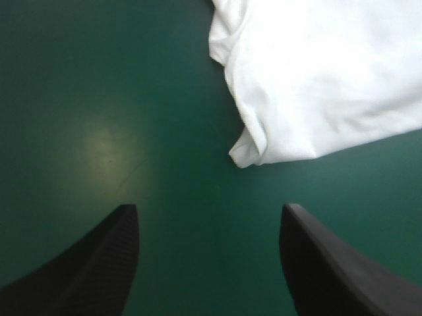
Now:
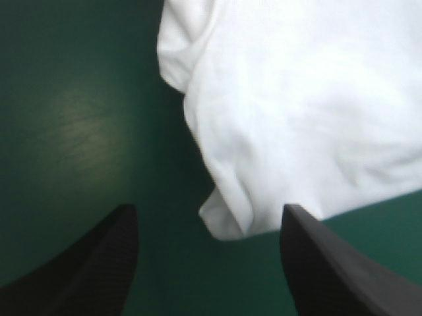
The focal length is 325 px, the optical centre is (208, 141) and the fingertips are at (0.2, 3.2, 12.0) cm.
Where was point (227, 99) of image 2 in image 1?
[253, 65]
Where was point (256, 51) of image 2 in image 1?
[272, 38]
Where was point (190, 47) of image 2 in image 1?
[230, 36]
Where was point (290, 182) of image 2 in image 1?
[292, 127]
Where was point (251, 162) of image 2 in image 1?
[266, 106]
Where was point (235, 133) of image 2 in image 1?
[256, 87]
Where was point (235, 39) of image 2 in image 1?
[259, 32]
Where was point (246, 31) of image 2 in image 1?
[266, 27]
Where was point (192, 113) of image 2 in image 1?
[230, 74]
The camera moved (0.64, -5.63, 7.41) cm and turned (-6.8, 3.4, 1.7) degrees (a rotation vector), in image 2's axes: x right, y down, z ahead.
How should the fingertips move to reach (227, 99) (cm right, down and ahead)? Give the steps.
In image 1: (253, 65)
Lens distortion: small
With the camera's turn undone = (253, 65) rotated by (6.8, -3.4, -1.7) degrees = (232, 23)
Parallax in y = 23 − 99 = -76 px
Pixels from centre = 23 − 141 = -118 px
Depth = (focal length × move down − pixels from centre × move ahead) ÷ parallax = (325 × (-5.63) − (-118) × 7.41) ÷ (-76) = (-1829.75 − (-874.38)) ÷ (-76) = -955.37 ÷ (-76) = 12.6 cm
Right of the camera = (x − centre x) × depth ÷ focal length = (227 − 208) × 12.6 ÷ 325 = 0.7 cm
Down from the camera = (y − centre y) × depth ÷ focal length = (99 − 141) × 12.6 ÷ 325 = -1.6 cm
Offset = (right, down, depth) − fingertips = (0.7, -1.6, 12.6) − (0.2, 3.2, 12.0) = (0.5, -4.8, 0.6) cm
Between the fingers? no
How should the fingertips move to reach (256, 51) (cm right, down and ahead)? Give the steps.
In image 1: (272, 38)
Lens distortion: small
With the camera's turn undone = (272, 38) rotated by (6.8, -3.4, -1.7) degrees = (251, -7)
Parallax in y = -7 − 51 = -58 px
Pixels from centre = -7 − 141 = -148 px
Depth = (focal length × move down − pixels from centre × move ahead) ÷ parallax = (325 × (-5.63) − (-148) × 7.41) ÷ (-58) = (-1829.75 − (-1096.68)) ÷ (-58) = -733.07 ÷ (-58) = 12.6 cm
Right of the camera = (x − centre x) × depth ÷ focal length = (256 − 208) × 12.6 ÷ 325 = 1.9 cm
Down from the camera = (y − centre y) × depth ÷ focal length = (51 − 141) × 12.6 ÷ 325 = -3.5 cm
Offset = (right, down, depth) − fingertips = (1.9, -3.5, 12.6) − (0.2, 3.2, 12.0) = (1.7, -6.7, 0.6) cm
Between the fingers? no
